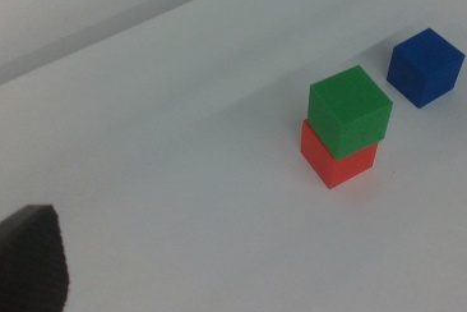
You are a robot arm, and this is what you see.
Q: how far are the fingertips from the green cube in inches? roughly 13.6 inches
